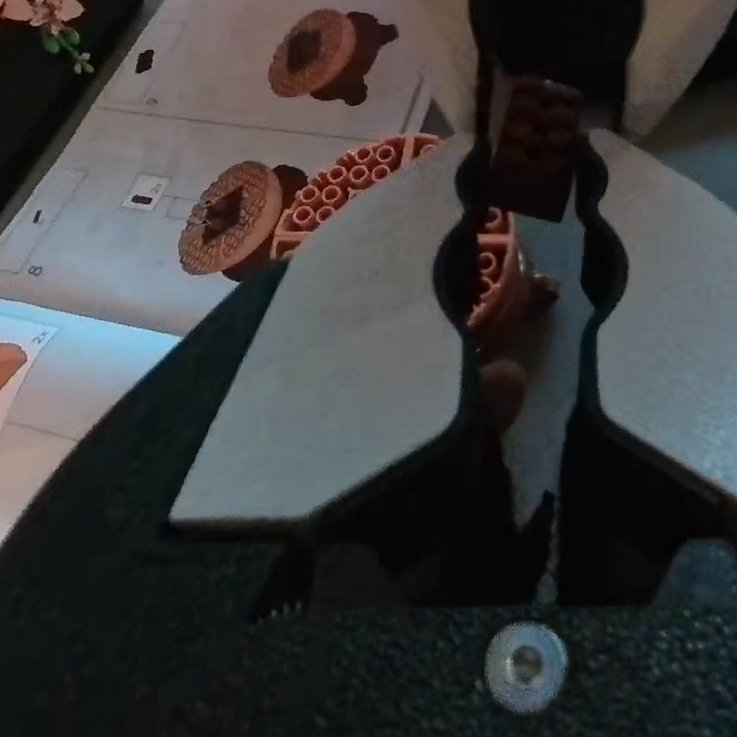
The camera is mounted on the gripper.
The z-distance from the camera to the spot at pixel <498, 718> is 54 mm.
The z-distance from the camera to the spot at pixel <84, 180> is 352 mm.
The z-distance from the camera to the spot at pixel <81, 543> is 76 mm.
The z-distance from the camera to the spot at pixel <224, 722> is 59 mm.
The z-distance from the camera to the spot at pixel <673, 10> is 103 mm.
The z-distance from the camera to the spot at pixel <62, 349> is 313 mm.
